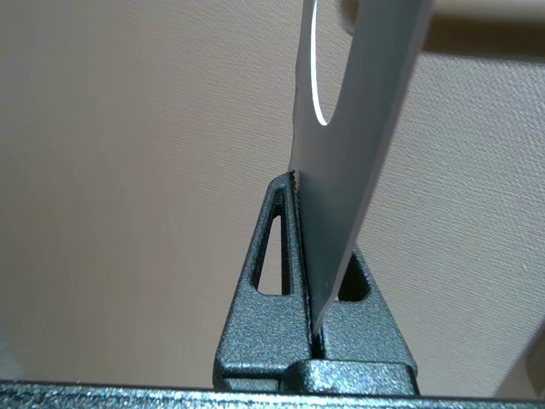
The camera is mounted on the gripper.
> Using depth, how far is the surface at (455, 238) from the surface at (47, 261)?
A) 74.2 cm B) 123.5 cm C) 44.6 cm
C
> How far is the surface at (47, 261) from me, looking through this camera?
A) 43.2 cm B) 126.8 cm C) 74.0 cm D) 217.3 cm
A
> how far away is the surface at (455, 238) from the camera in this shot
A) 16.5 cm B) 8.0 cm C) 11.5 cm
A
> the depth at the surface at (456, 329)?
A) 28.2 cm B) 12.4 cm C) 18.7 cm
C
> Is the gap between the camera and the surface at (135, 266) smaller than 77 cm?
A) Yes B) No
A
> how far away is the surface at (540, 231) from the camera in this shot
A) 14.6 cm B) 20.9 cm C) 10.2 cm D) 29.8 cm
A
> the depth at the surface at (468, 111)?
A) 9.6 cm B) 13.8 cm
B
> What's the as-the-crow-flies distance from the surface at (456, 329) to the surface at (468, 111)?
A) 2.6 cm B) 11.2 cm C) 5.3 cm D) 1.2 cm
B
